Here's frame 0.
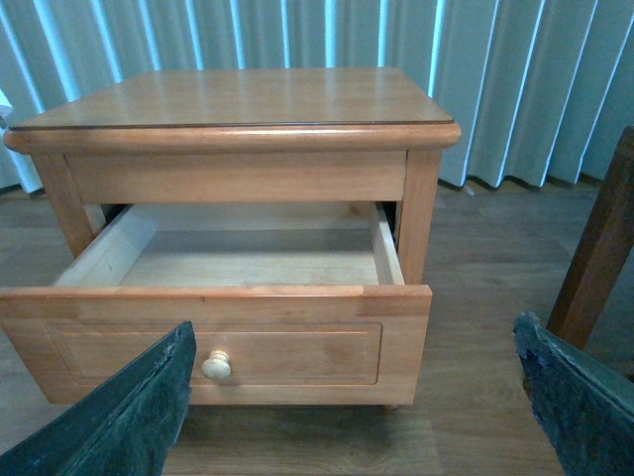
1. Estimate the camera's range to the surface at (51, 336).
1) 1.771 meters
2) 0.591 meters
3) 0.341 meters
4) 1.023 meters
3
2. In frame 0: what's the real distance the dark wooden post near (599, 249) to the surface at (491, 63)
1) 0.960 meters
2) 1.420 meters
1
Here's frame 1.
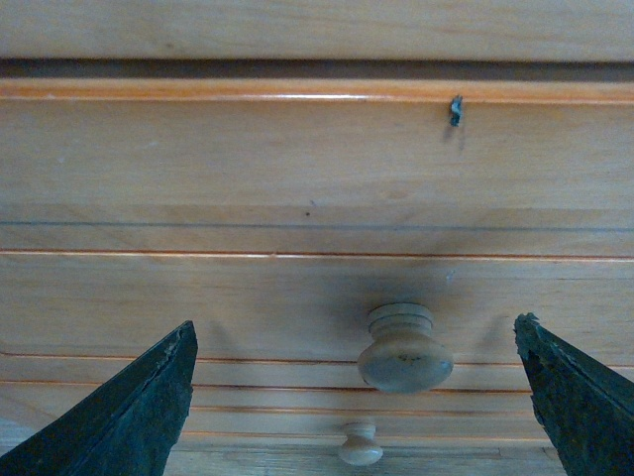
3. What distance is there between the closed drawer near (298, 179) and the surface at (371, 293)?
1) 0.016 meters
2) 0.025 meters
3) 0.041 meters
3
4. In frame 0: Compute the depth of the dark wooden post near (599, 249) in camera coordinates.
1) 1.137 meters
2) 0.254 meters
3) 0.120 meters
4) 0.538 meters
4
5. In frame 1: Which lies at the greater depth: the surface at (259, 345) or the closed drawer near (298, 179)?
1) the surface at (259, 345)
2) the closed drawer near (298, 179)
1
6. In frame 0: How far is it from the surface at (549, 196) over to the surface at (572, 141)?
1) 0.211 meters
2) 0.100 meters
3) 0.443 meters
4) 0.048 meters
1
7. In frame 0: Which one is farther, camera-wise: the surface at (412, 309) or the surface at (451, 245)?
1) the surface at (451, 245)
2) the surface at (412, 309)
1
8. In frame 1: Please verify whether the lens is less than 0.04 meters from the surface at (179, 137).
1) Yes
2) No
2
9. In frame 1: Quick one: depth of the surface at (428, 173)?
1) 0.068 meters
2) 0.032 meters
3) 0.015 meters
1
